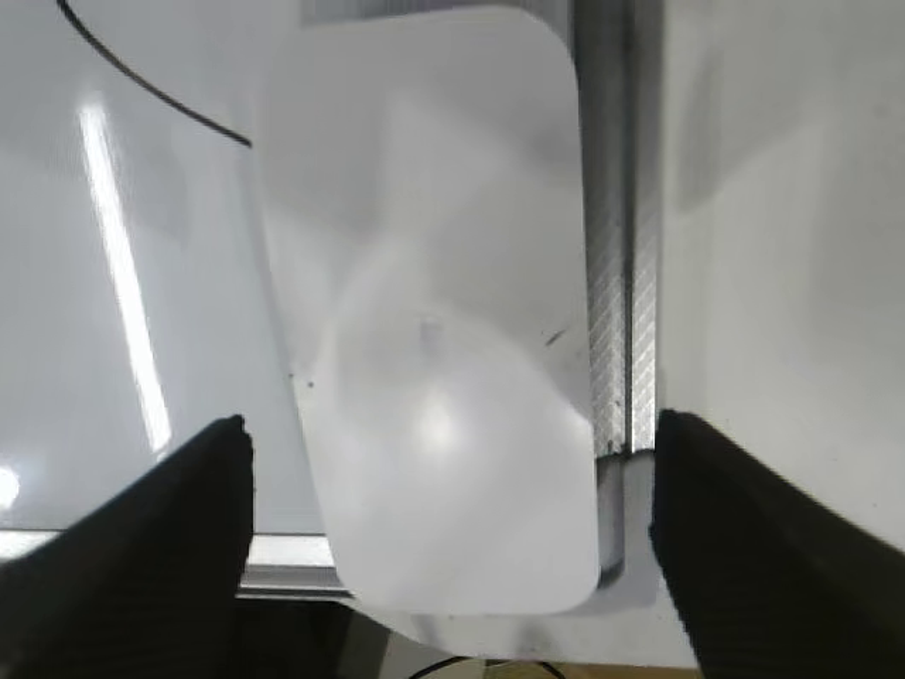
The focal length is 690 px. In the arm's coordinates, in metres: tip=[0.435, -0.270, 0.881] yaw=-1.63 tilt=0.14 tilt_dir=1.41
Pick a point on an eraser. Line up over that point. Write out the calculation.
Eraser: at (440, 326)
Where the gripper would land: (459, 407)
Gap right in the picture ≈ -0.004 m
Gap up in the picture ≈ 0.018 m
Picture right, in the arm's axes = (cos(yaw), sin(yaw)) = (cos(-1.63), sin(-1.63)) = (-0.059, -0.998)
Picture up, in the arm's axes = (-sin(yaw), cos(yaw)) = (0.998, -0.059)
Move = gap right × picture right + gap up × picture up = -0.004 × (-0.059, -0.998) + 0.018 × (0.998, -0.059) = (0.018, 0.003) m
Goal = tip + move = (0.435, -0.270) + (0.018, 0.003) = (0.453, -0.267) m
Length of the move = √(0.018² + 0.003²) = 0.018 m
Lined up before the move (within 0.02 m)? 0.018 < 0.02, so yes
